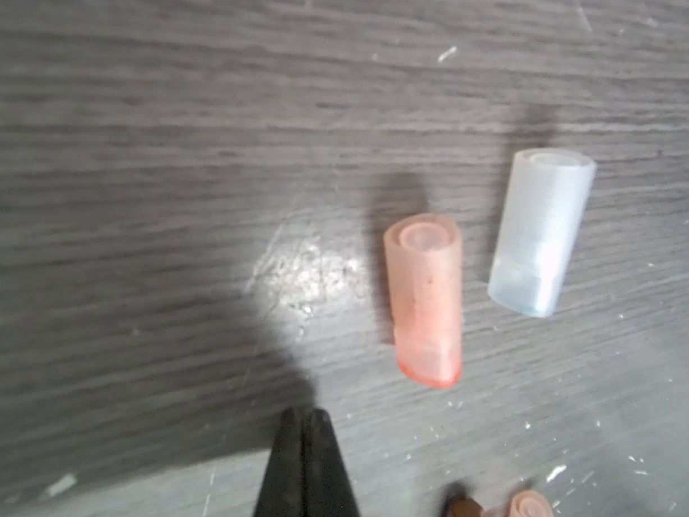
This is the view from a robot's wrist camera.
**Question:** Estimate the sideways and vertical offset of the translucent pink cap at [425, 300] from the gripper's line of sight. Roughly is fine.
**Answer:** 0.03 m to the right / 0.04 m up

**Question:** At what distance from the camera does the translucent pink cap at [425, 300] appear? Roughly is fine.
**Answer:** ~0.08 m

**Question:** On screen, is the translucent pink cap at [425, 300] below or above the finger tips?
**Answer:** above

